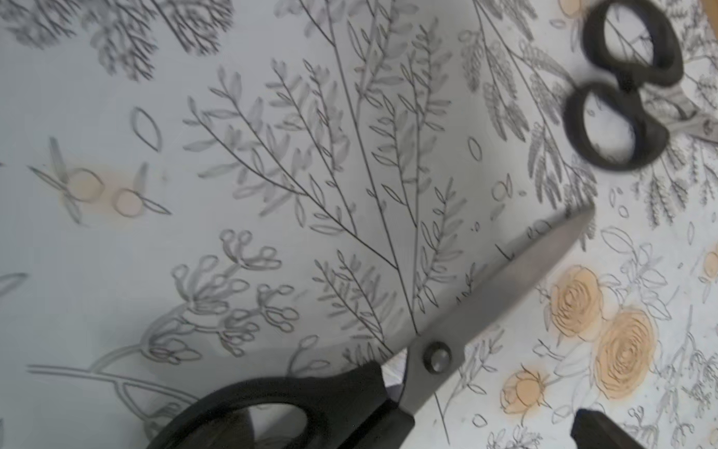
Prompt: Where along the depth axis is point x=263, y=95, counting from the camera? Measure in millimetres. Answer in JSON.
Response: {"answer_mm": 94}

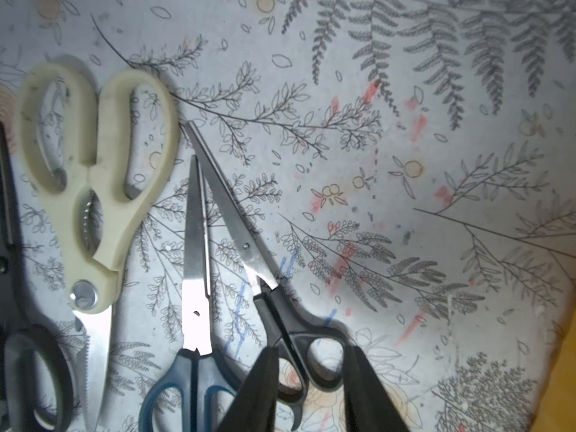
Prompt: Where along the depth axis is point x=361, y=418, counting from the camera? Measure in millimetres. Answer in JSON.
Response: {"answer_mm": 66}

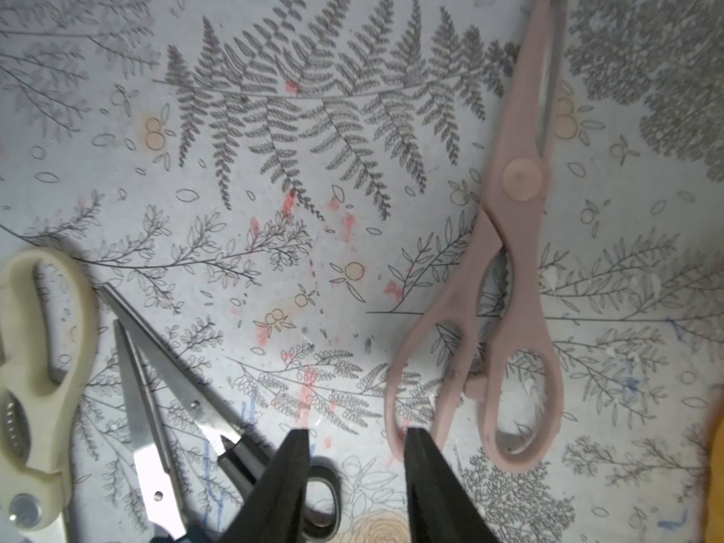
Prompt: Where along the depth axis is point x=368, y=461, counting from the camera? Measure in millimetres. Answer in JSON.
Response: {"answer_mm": 143}

